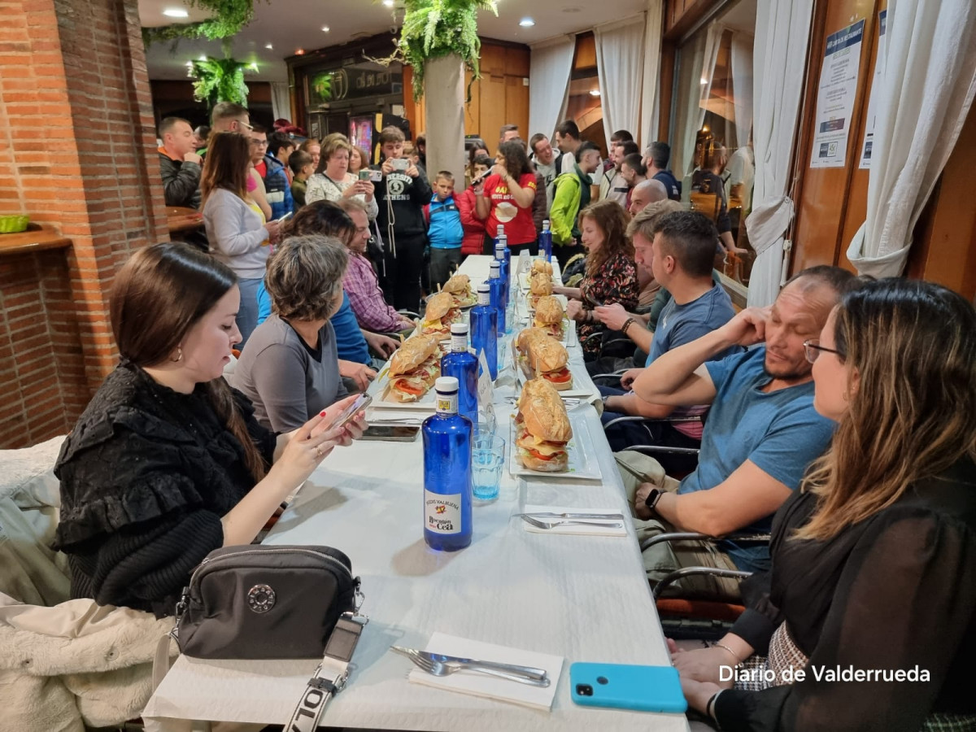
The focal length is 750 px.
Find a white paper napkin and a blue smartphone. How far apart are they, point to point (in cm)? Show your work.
White paper napkin: at (489, 681), depth ~ 102.7 cm
Blue smartphone: at (626, 687), depth ~ 102.0 cm
Difference across the image ~ 18.8 cm
Depth difference = 102.7 - 102.0 = 0.7 cm
Distance = sqrt(difference across the image**2 + depth difference**2) = sqrt(18.8**2 + 0.7**2) = 18.8 cm
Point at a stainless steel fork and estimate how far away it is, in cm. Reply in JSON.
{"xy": [468, 664], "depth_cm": 104.8}
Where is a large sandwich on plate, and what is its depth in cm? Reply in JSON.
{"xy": [542, 429], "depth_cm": 157.0}
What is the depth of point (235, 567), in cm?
103.8
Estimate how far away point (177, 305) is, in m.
1.349
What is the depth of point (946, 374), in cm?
105.4
